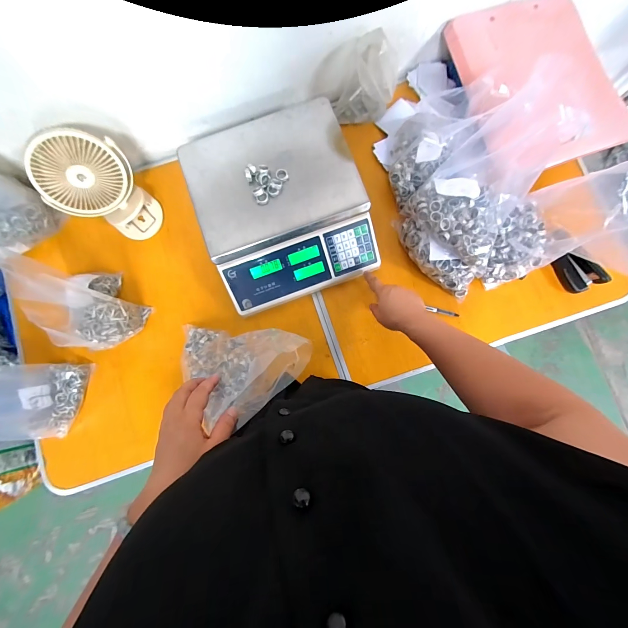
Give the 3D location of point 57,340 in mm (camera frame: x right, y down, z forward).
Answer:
(-377, 39, 421)

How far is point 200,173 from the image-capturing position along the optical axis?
0.501 meters

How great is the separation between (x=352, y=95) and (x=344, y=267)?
14.72 inches

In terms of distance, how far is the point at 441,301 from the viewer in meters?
0.572

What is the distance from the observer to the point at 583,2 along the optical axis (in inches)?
28.14

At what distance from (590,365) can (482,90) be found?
1295 mm

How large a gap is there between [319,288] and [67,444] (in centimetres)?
56.0

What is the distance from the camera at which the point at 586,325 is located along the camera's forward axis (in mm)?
1203

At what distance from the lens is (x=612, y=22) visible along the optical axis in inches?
27.57

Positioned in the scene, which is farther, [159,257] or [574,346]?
[574,346]

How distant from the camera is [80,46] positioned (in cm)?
46.2

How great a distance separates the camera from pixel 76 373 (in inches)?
21.54

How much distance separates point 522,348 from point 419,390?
96.7 centimetres

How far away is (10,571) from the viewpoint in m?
1.177

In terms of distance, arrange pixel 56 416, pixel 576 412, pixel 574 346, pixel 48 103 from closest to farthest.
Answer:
1. pixel 576 412
2. pixel 48 103
3. pixel 56 416
4. pixel 574 346

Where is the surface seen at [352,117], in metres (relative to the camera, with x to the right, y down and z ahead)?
(0.081, -0.410, 0.599)

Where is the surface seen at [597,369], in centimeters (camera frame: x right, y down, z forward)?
(116.0, 22.6, 117.1)

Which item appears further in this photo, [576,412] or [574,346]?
[574,346]

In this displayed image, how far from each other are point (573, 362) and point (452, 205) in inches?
46.61

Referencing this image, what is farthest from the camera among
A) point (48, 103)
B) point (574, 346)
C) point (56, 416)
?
point (574, 346)

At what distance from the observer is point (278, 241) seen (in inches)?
19.36

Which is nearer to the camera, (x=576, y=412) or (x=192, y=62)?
(x=576, y=412)

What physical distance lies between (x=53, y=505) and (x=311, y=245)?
165.9 centimetres
